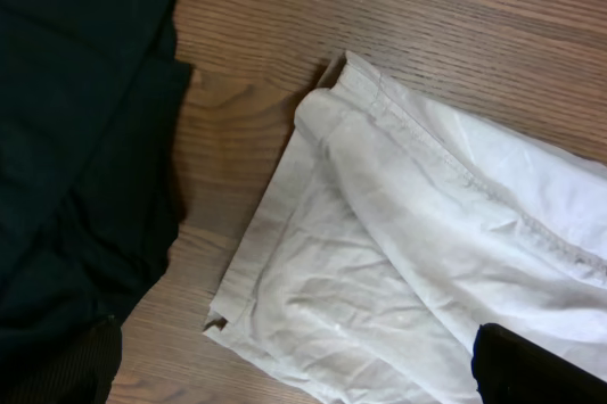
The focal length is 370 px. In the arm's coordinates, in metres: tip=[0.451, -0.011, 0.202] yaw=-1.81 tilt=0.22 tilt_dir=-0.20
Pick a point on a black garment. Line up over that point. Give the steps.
Black garment: pixel (62, 79)
Where the gripper would land: (301, 188)
Error right in the picture ≈ -0.166 m
Error up in the picture ≈ 0.080 m
Picture right, in the arm's axes = (cos(yaw), sin(yaw)) = (cos(-1.81), sin(-1.81)) = (-0.237, -0.972)
Picture up, in the arm's axes = (-sin(yaw), cos(yaw)) = (0.972, -0.237)
Move = error right × picture right + error up × picture up = -0.166 × (-0.237, -0.972) + 0.080 × (0.972, -0.237) = (0.117, 0.142) m
Target = tip + move = (0.451, -0.011) + (0.117, 0.142) = (0.568, 0.131) m
Distance to move = √(0.117² + 0.142²) = 0.184 m
Lined up already (within 0.02 m)? 0.184 ≥ 0.02, so no
